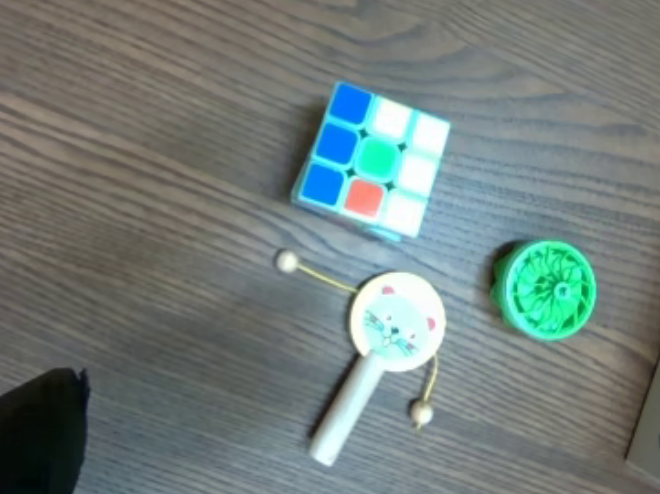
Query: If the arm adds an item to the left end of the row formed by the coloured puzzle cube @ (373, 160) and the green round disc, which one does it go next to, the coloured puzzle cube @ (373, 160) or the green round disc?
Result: The coloured puzzle cube
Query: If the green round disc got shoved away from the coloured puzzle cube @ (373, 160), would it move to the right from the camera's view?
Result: Yes
